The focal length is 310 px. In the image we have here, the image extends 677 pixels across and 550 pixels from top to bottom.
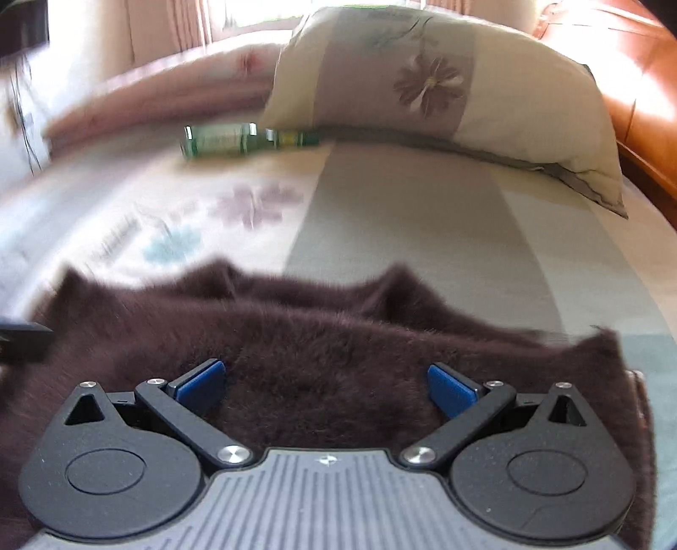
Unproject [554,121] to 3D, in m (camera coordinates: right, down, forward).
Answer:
(0.358, -0.263, 0.354)

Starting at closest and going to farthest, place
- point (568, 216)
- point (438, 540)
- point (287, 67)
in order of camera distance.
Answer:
1. point (438, 540)
2. point (568, 216)
3. point (287, 67)

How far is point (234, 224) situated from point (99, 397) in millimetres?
340

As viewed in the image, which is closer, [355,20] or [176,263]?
[176,263]

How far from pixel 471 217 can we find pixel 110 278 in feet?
1.498

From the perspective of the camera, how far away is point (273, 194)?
43.7 cm

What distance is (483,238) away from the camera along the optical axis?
1.125 feet

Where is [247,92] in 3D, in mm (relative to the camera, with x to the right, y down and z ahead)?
(-185, -454, 624)

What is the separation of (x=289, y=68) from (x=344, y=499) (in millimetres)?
599

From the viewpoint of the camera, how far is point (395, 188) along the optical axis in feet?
1.435

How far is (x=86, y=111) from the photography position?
27.49 inches

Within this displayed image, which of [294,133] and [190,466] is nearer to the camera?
[190,466]

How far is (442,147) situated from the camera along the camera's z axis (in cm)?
43.5

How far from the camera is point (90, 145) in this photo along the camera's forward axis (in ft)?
2.567

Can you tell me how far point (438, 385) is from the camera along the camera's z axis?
0.377 feet

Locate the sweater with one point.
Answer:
(322, 339)

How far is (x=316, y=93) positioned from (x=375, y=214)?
24.1cm

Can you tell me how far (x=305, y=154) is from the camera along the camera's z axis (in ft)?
1.713
